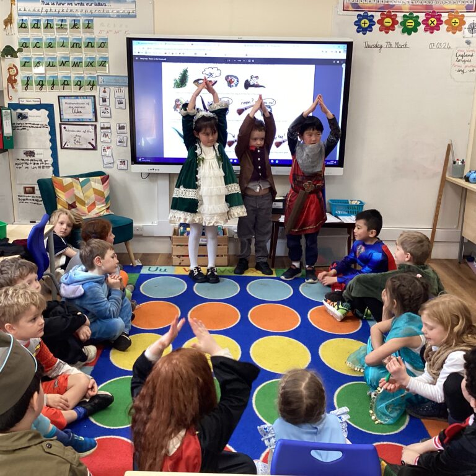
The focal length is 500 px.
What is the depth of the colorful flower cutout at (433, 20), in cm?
399.4
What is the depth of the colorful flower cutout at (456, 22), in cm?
400.0
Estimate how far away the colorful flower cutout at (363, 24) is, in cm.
398.2
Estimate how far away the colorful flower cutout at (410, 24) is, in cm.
398.8
